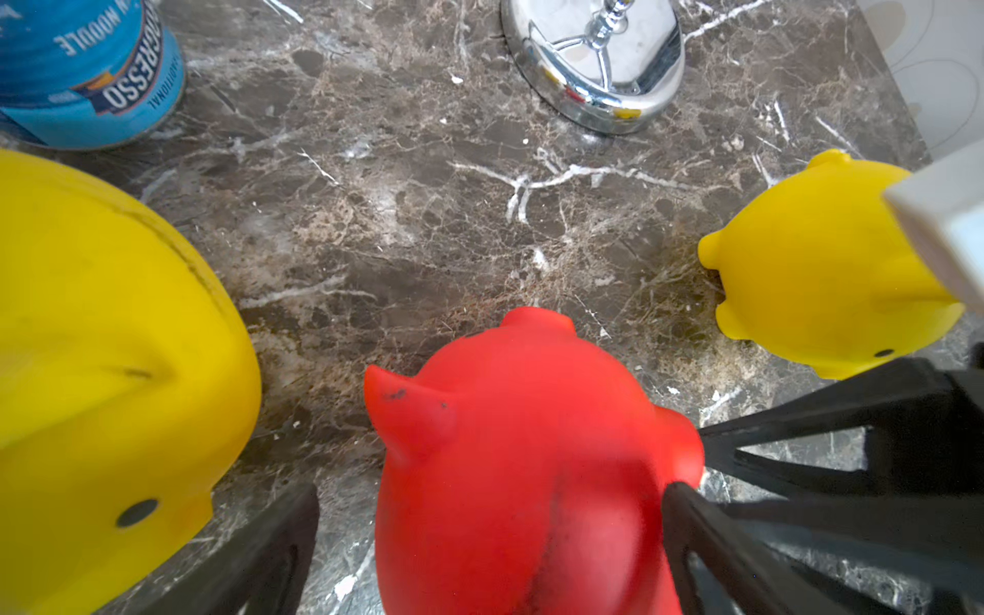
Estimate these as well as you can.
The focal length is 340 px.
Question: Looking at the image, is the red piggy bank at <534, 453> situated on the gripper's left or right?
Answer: right

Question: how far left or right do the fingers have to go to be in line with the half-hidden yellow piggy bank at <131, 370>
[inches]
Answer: left by 2.8

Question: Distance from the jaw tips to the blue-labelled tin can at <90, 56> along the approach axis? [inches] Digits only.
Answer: 3.6

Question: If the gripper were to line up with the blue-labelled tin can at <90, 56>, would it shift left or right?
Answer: left

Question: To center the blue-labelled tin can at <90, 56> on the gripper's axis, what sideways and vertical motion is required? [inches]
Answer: left by 5.9, up by 4.3

